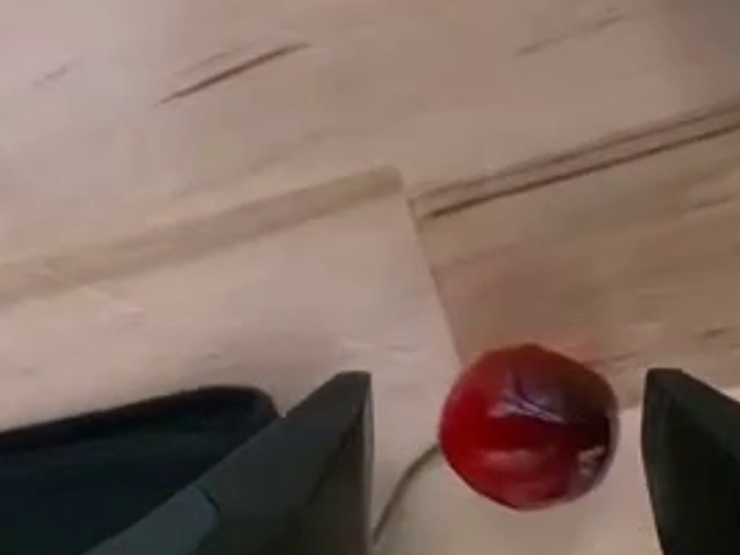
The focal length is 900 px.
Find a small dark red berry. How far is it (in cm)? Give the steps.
Pixel: (526, 427)
Endpoints: (446, 395), (610, 461)
Size in the image = sqrt((610 - 446)^2 + (461 - 395)^2) = 177 px
Physical size ≈ 2.2 cm
Depth = focal length * physical size / size in the image = 900 * 2.2 / 177 = 11.2 cm
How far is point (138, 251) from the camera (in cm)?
12.5
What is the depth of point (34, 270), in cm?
12.8
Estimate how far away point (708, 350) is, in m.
0.12
